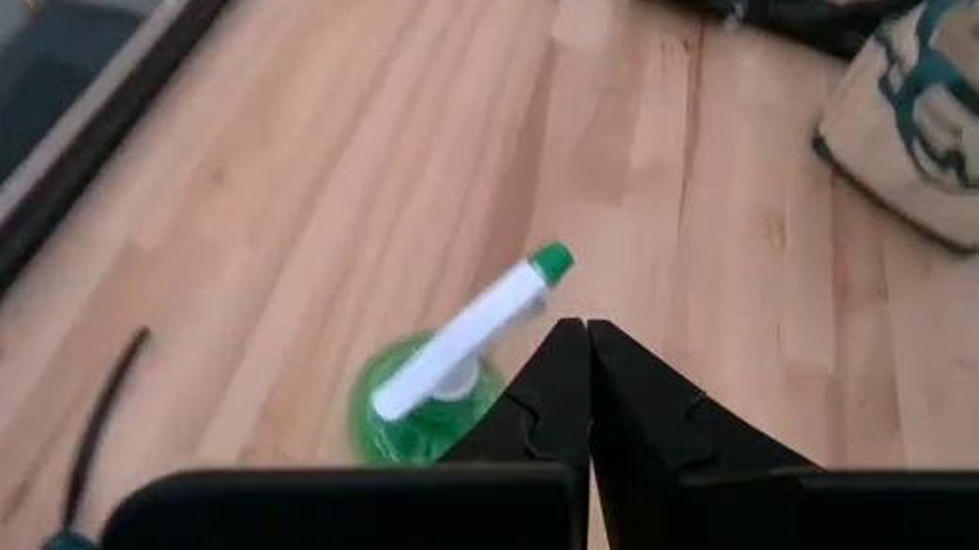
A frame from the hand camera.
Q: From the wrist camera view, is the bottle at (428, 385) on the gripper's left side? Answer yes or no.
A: yes
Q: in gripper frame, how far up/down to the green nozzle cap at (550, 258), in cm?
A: It's 3.1cm down in the gripper's frame.
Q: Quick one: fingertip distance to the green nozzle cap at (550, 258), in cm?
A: It measures 13.2cm.
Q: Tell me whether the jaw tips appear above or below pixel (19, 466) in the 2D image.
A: In the 2D image, the jaw tips are above pixel (19, 466).
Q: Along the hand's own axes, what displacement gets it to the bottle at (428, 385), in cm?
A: Go 5.0cm left, 7.2cm down and 10.2cm forward.
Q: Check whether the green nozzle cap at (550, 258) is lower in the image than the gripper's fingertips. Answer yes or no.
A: No.
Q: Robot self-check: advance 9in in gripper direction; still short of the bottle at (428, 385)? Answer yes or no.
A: no
